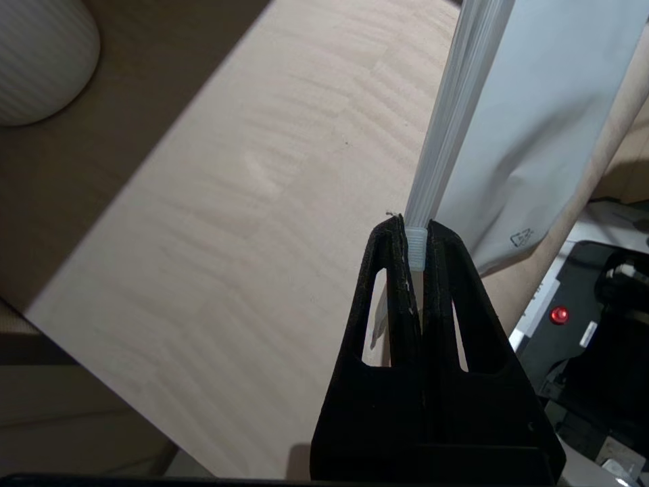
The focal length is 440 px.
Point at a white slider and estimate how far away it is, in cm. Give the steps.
Position in the image: (418, 249)
Opposite edges: (416, 226), (416, 271)
Size in the image = 271 − 226 = 45 px
True size ≈ 1.2 cm
Depth = focal length × true size / size in the image = 440 × 1.2 / 45 = 11.7 cm
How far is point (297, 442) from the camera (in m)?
0.19
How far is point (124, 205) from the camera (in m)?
0.23
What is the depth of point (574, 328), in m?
0.68
